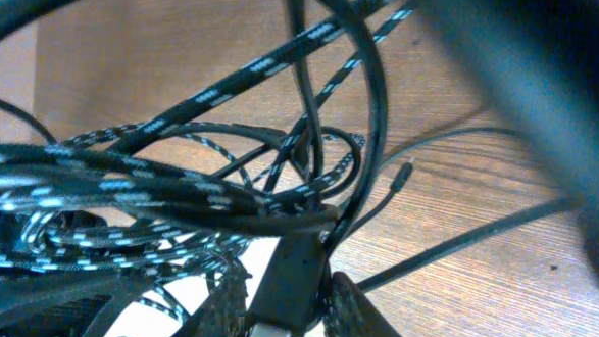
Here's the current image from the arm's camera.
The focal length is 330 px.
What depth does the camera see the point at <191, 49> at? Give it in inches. 16.4 in
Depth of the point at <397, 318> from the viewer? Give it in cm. 29.3 cm
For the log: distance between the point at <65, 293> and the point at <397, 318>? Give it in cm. 26.5 cm
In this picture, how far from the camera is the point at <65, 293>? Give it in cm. 10.3 cm
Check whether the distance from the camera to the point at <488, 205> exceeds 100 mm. yes
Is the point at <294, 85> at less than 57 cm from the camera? yes
